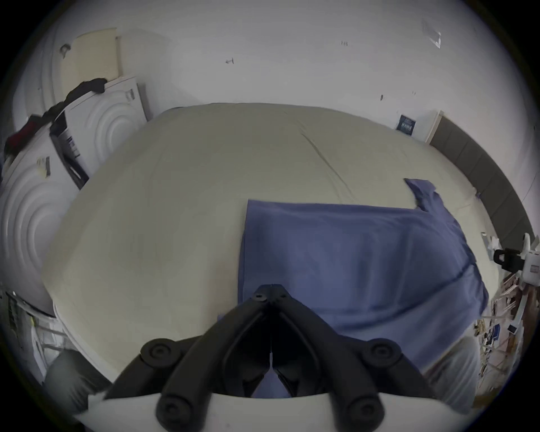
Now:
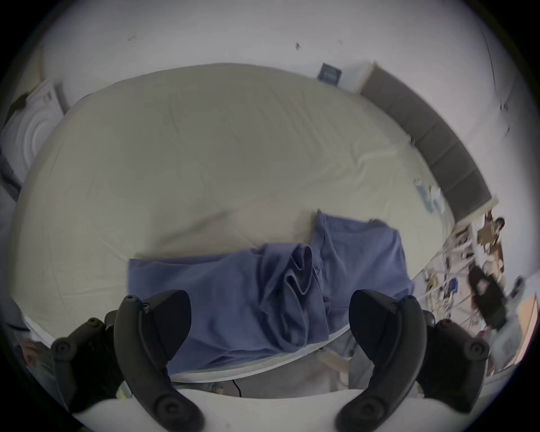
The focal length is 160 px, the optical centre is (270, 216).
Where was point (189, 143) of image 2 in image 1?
[352, 194]
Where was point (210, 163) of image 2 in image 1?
[381, 223]
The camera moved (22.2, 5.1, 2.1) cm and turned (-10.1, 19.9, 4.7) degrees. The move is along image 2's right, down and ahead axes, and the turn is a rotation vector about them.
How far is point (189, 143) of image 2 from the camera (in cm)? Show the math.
Match in image 1: (352, 194)
Lens distortion: too large to triangulate
Estimated depth ≈ 29.0 cm
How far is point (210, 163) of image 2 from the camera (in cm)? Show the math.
Match in image 1: (381, 223)
Lens distortion: too large to triangulate
Estimated depth ≈ 28.1 cm
